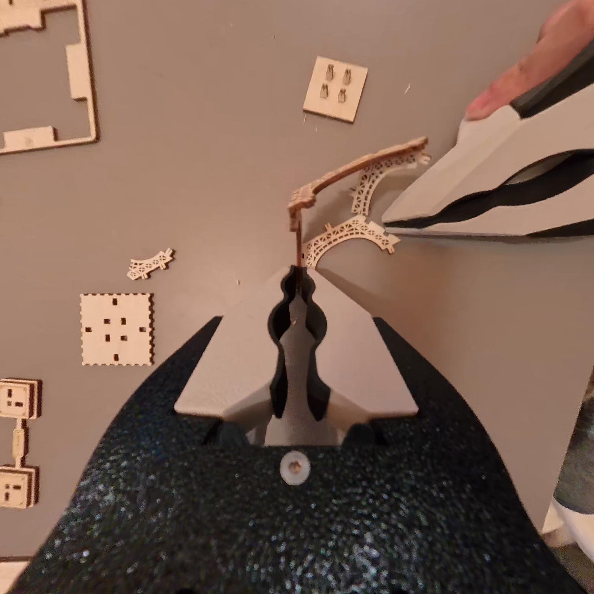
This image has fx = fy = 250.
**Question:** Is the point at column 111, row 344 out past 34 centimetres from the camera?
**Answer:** no

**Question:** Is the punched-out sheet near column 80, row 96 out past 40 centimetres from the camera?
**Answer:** no

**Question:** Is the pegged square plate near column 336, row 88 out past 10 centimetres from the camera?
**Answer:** yes

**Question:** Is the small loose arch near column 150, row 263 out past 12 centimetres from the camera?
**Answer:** yes

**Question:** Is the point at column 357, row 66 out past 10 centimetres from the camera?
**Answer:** yes

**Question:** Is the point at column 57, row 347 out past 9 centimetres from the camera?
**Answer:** yes

